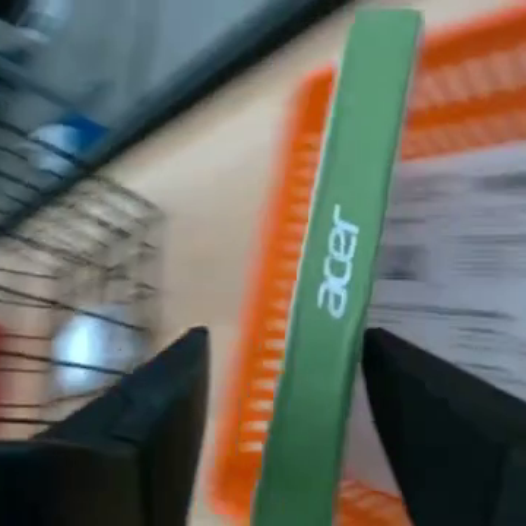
Operator: how much sideways and how much vertical for the gripper to target the white packet at (x=503, y=250)
Use cm.
Robot: 7.2 centimeters to the right and 0.8 centimeters up, then it's aligned.
Operator: How far past the fingertips, in the pointing direction, is the white packet at (x=503, y=250)? Use cm.
Robot: 4.5 centimeters ahead.
